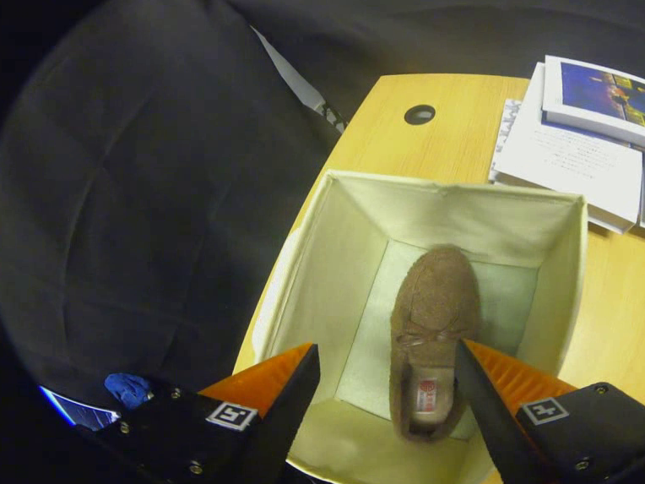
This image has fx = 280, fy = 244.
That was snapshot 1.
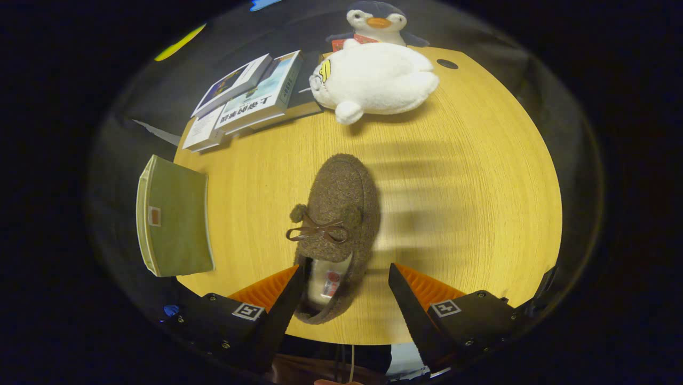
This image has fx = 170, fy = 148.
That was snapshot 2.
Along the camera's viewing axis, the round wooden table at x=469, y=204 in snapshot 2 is twenty centimetres out.
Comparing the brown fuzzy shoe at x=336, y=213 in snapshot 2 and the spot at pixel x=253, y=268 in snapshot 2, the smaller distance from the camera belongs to the brown fuzzy shoe at x=336, y=213 in snapshot 2.
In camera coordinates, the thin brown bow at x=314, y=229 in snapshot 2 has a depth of seventeen centimetres.
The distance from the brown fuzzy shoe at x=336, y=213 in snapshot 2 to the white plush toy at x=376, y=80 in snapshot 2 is nineteen centimetres.
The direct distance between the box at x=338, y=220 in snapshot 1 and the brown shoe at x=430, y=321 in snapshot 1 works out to fourteen centimetres.
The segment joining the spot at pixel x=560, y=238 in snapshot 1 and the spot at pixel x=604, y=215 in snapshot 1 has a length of ten centimetres.
